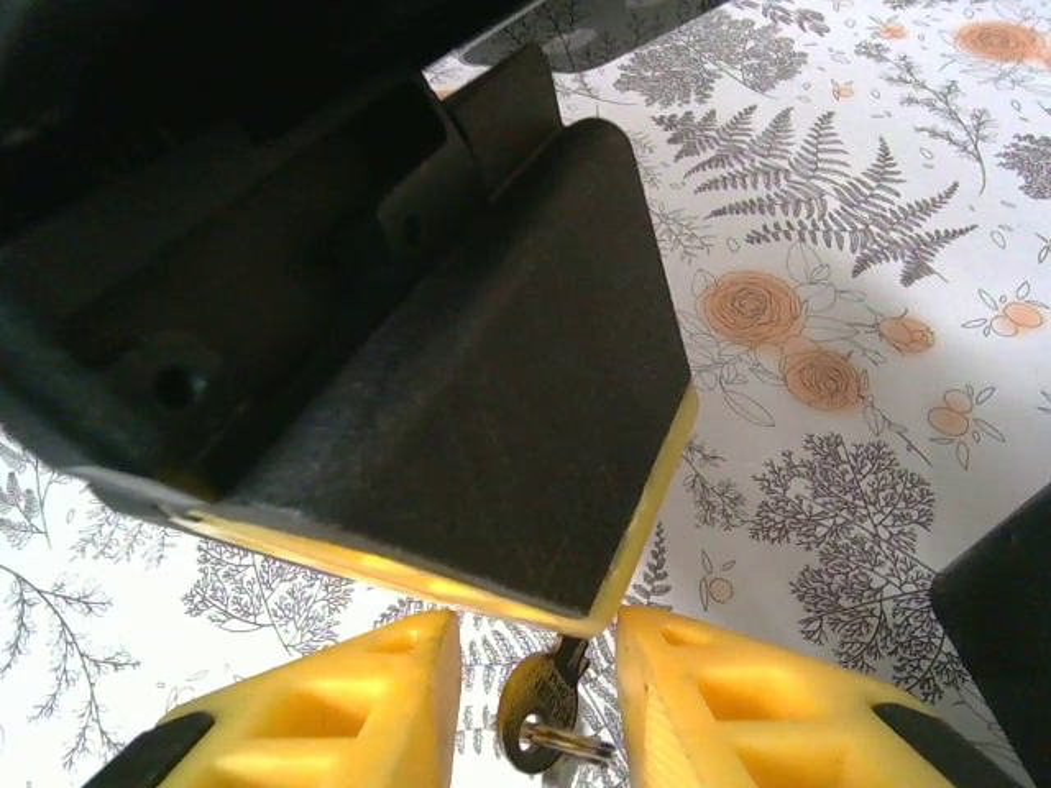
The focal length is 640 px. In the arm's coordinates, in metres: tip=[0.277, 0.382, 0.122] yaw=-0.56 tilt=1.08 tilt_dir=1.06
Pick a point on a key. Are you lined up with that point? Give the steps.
Key: at (536, 716)
Spot straight below the gripper: (538, 637)
Error right in the image ≈ -0.001 m
Error up in the image ≈ -0.010 m
Image right, in the arm's axes = (cos(yaw), sin(yaw)) = (cos(-0.56), sin(-0.56)) = (0.847, -0.531)
Image up, in the arm's axes = (-sin(yaw), cos(yaw)) = (0.531, 0.847)
Move = error right × image right + error up × image up = -0.001 × (0.847, -0.531) + (-0.010) × (0.531, 0.847) = (-0.006, -0.008) m
Target = tip + move = (0.277, 0.382) + (-0.006, -0.008) = (0.271, 0.374) m
Distance to move = √((-0.006)² + (-0.008)²) = 0.010 m
Lined up (within 0.02 m)? 0.010 < 0.02, so yes
